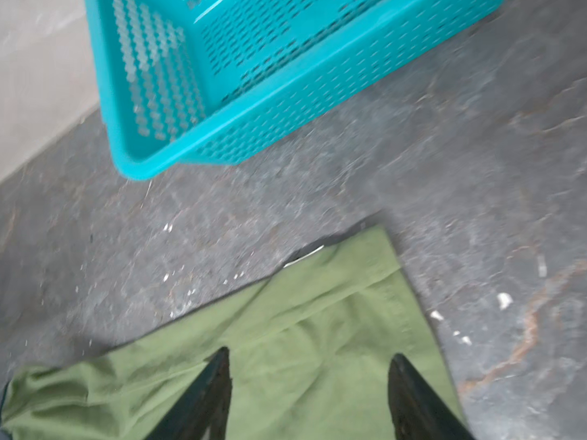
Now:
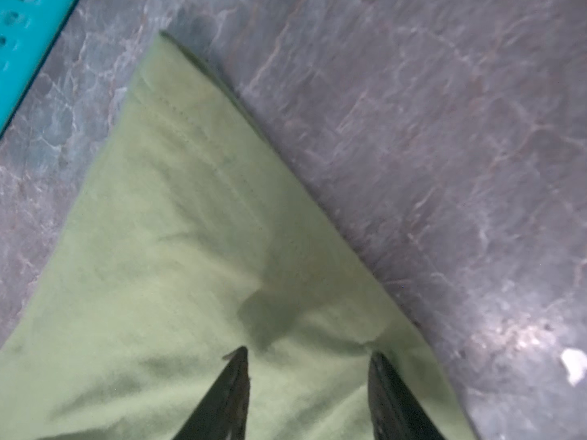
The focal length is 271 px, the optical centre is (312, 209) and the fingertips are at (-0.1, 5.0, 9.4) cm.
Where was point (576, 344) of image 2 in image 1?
[504, 291]
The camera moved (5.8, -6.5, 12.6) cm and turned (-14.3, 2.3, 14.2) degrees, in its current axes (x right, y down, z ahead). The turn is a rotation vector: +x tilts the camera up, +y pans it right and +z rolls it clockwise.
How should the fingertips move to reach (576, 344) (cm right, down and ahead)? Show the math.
Match in image 1: (504, 291)
Lens distortion: small
Corrected for the turn = (504, 291) rotated by (14.3, -2.3, -14.2) degrees = (490, 175)
Shift in y = 175 - 344 = -169 px
Pixels from centre = 175 - 209 = -34 px
Depth = (focal length * move down - pixels from centre * move ahead) / shift = (271 * (-6.5) - (-34) * 12.6) / (-169) = (-1761.5 - (-428.4)) / (-169) = -1333.1 / (-169) = 7.9 cm
Right of the camera: about 7.7 cm
Down from the camera: about 3.7 cm
From the fingertips = (right, down, depth) - fingertips = (7.7, 3.7, 7.9) - (-0.1, 5.0, 9.4) = (7.8, -1.3, -1.5) cm
Between the fingers? no
